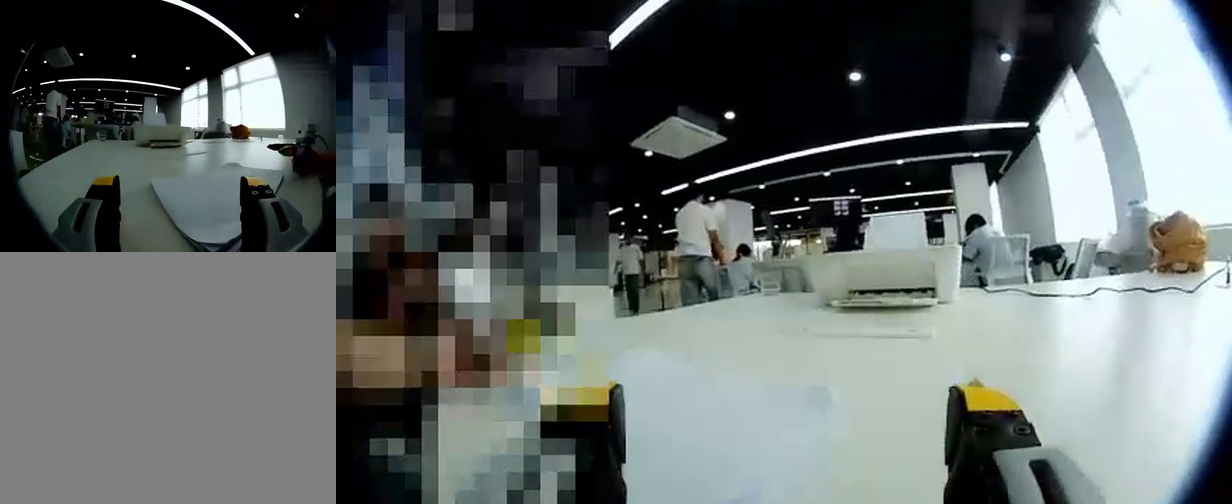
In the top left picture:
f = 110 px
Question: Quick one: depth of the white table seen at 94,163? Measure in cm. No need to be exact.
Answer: 29 cm

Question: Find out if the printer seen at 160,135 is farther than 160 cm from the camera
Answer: No

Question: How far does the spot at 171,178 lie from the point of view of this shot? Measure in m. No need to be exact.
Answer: 0.27 m

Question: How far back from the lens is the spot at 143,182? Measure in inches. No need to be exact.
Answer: 9 in

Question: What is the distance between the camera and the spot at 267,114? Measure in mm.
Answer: 1755 mm

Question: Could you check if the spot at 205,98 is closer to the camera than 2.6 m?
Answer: No

